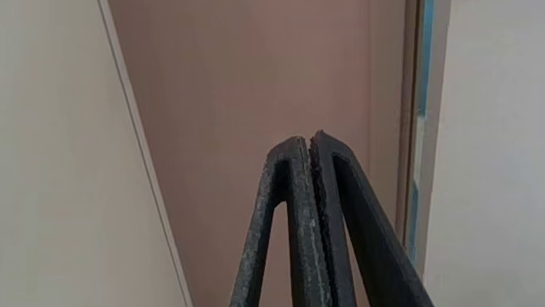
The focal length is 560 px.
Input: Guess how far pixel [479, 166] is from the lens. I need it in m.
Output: Close to 0.597 m.
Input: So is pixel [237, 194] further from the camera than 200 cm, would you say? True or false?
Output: False.
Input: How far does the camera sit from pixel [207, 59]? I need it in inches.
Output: Its depth is about 25.1 in.
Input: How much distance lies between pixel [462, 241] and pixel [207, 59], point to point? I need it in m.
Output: About 0.365 m.
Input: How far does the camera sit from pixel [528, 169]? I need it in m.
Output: About 0.594 m.
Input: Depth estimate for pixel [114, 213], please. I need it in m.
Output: Looks like 0.497 m.
